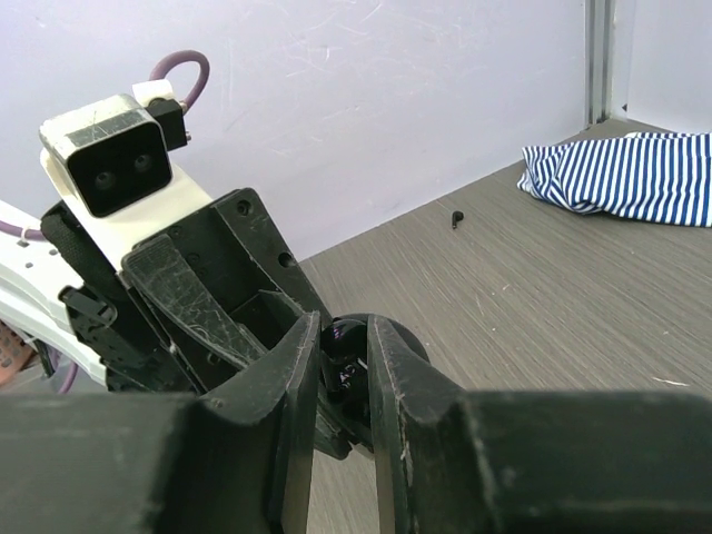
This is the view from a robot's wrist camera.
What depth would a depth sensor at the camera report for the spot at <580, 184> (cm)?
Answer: roughly 56.2 cm
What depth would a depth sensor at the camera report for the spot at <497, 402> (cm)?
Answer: roughly 3.4 cm
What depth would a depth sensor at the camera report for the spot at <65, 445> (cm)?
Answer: roughly 3.2 cm
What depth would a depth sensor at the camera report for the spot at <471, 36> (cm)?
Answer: roughly 64.7 cm
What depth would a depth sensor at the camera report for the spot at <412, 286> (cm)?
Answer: roughly 56.6 cm
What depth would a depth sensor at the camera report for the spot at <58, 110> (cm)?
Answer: roughly 53.8 cm
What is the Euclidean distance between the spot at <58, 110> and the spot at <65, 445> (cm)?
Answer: roughly 64.7 cm
